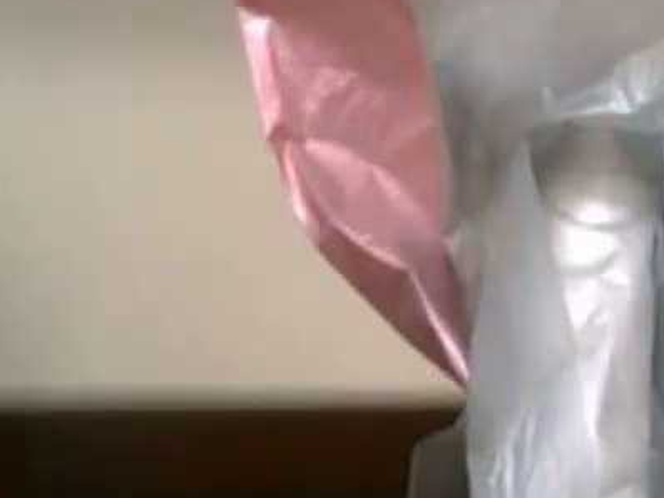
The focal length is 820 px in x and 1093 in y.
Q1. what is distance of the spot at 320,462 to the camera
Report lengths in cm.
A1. 67.7cm

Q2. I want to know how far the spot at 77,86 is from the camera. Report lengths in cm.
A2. 31.0cm

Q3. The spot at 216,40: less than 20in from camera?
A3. Yes

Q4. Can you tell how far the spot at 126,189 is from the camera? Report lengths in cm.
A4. 32.0cm

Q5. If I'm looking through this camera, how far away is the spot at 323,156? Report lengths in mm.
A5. 144mm

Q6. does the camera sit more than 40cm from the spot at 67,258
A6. No

